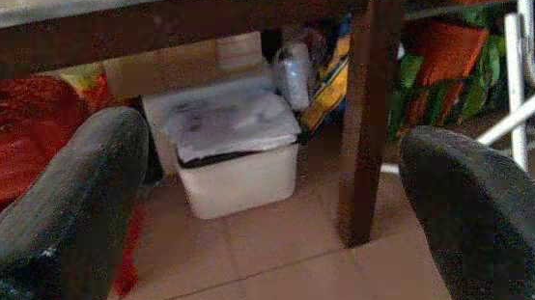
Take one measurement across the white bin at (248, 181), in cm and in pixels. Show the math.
Physical size ≈ 28.8 cm
Opposite edges: (187, 194), (296, 172)
Apparent size = √((296 − 187)² + (194 − 172)²) = 111 px
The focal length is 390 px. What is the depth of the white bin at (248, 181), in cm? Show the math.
Distance from the camera = focal length × physical size / apparent size = 390 × 28.8 / 111 = 101.2 cm
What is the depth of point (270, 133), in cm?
94.9
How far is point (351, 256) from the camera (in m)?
0.948
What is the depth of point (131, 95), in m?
1.081
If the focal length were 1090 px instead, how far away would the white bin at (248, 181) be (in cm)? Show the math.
Distance from the camera = focal length × physical size / apparent size = 1090 × 28.8 / 111 = 282.8 cm
